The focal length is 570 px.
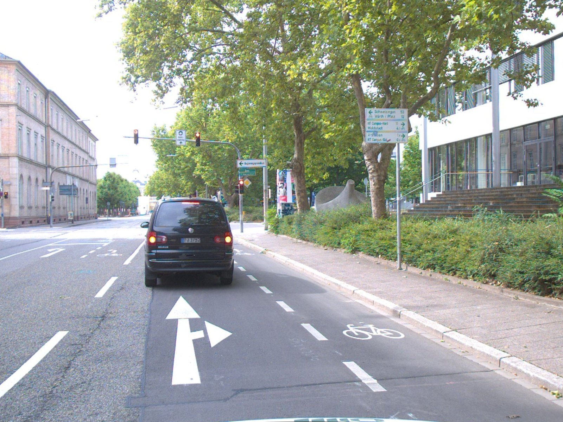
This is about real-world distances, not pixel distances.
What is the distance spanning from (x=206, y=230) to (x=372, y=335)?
476 cm

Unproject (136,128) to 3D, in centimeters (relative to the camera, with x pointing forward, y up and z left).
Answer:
(3447, 468, 868)

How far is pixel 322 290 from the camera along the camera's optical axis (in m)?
11.0

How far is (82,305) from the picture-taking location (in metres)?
9.19

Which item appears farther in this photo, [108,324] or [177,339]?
[108,324]

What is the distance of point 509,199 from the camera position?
2225cm

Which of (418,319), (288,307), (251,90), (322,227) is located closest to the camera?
(418,319)

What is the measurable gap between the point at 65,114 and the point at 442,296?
71.0m

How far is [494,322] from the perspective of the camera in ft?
23.3

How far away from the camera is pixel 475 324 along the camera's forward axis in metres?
7.14

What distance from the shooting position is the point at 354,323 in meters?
7.74

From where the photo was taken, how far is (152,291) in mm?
10993

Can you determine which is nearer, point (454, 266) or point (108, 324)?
point (108, 324)

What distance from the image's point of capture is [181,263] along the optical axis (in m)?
10.5

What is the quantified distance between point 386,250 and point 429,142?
27.5m

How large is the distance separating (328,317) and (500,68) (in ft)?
24.6

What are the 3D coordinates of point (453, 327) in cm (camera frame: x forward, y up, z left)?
(696, -138, -213)

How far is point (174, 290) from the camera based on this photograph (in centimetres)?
1104

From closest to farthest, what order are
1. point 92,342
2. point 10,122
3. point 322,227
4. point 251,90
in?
1. point 92,342
2. point 322,227
3. point 251,90
4. point 10,122

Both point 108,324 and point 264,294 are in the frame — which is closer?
point 108,324

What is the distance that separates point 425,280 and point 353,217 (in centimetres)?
818

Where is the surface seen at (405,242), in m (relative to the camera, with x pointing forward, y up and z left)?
(13.45, -0.73, -2.96)

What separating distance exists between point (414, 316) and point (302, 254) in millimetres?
9930
